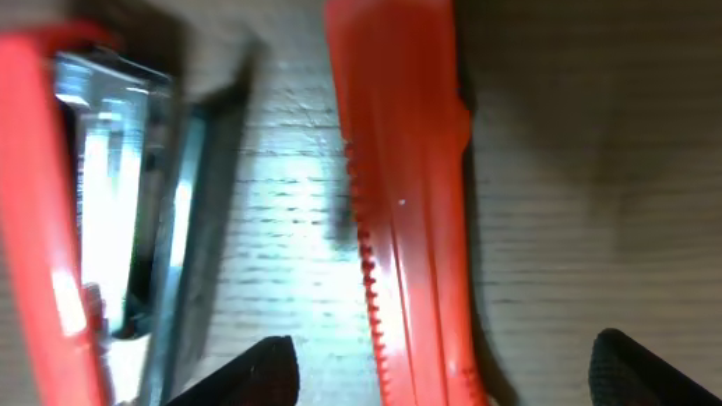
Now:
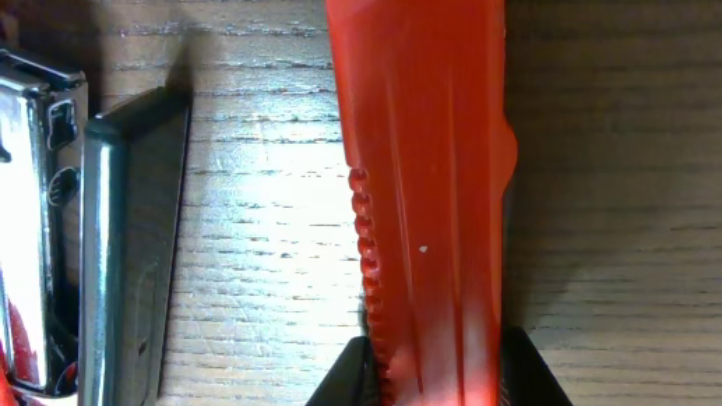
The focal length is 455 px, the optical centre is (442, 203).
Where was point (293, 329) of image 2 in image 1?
[318, 289]
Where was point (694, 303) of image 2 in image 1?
[646, 258]
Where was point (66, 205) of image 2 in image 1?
[151, 176]
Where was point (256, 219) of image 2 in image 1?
[293, 192]
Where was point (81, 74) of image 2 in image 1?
[169, 76]
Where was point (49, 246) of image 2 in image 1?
[137, 207]
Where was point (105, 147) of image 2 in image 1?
[195, 124]
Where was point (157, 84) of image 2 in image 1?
[223, 83]
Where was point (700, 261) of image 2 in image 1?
[647, 221]
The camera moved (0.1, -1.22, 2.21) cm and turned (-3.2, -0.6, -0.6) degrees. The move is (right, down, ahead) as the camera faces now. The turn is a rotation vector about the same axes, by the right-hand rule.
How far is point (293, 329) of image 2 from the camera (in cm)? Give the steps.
Same point in image 1: (318, 289)
Lens distortion: small
With the camera's turn undone = (318, 289) rotated by (3.2, 0.6, 0.6) degrees = (323, 261)
Parallax in y = 261 − 329 = -68 px
Pixels from centre = 261 − 203 = 58 px
Depth = (focal length × move down − pixels from centre × move ahead) ÷ parallax = (455 × (-1.22) − 58 × 2.21) ÷ (-68) = (-555.1 − 128.18) ÷ (-68) = -683.28 ÷ (-68) = 10.0 cm
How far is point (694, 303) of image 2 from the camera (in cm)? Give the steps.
Same point in image 1: (646, 258)
Lens distortion: small
With the camera's turn undone = (646, 258) rotated by (3.2, 0.6, 0.6) degrees = (650, 235)
Parallax in y = 235 − 303 = -68 px
Pixels from centre = 235 − 203 = 32 px
Depth = (focal length × move down − pixels from centre × move ahead) ÷ parallax = (455 × (-1.22) − 32 × 2.21) ÷ (-68) = (-555.1 − 70.72) ÷ (-68) = -625.82 ÷ (-68) = 9.2 cm
